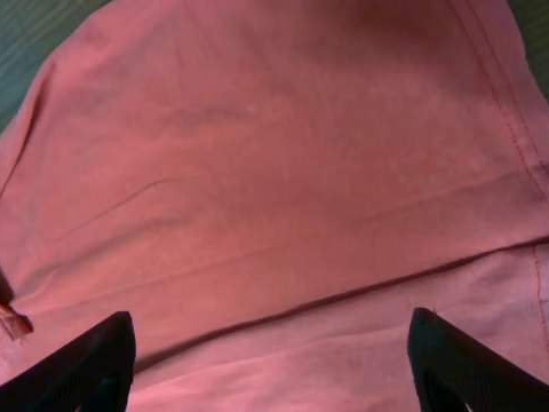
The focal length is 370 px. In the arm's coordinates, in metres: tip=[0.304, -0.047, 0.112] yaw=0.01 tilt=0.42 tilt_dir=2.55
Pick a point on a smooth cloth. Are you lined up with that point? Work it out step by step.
Smooth cloth: at (278, 169)
Where the gripper would land: (346, 226)
Offset right in the image: about -0.041 m
Offset up in the image: about 0.030 m
Image right, in the arm's axes = (cos(yaw), sin(yaw)) = (cos(0.01), sin(0.01)) = (1.000, 0.010)
Image up, in the arm's axes = (-sin(yaw), cos(yaw)) = (-0.010, 1.000)
Move = offset right * image right + offset up * image up = -0.041 * (1.000, 0.010) + 0.030 * (-0.010, 1.000) = (-0.041, 0.030) m
New position = tip + move = (0.304, -0.047) + (-0.041, 0.030) = (0.263, -0.017) m
Distance to move = sqrt((-0.041)^2 + 0.030^2) = 0.051 m
Lined up (within 0.02 m)? 0.051 >= 0.02, so no
